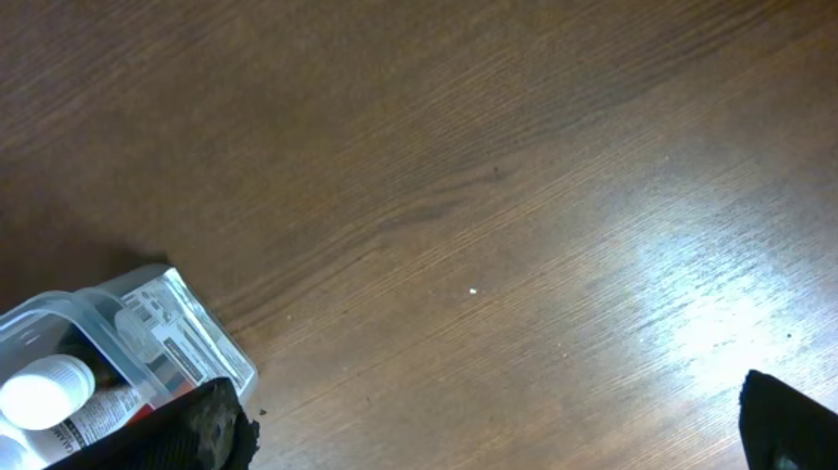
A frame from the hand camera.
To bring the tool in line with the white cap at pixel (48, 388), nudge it left.
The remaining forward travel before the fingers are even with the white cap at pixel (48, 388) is 9.7 centimeters.
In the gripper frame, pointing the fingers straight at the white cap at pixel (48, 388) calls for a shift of 19.6 centimeters to the left and 8.8 centimeters down.
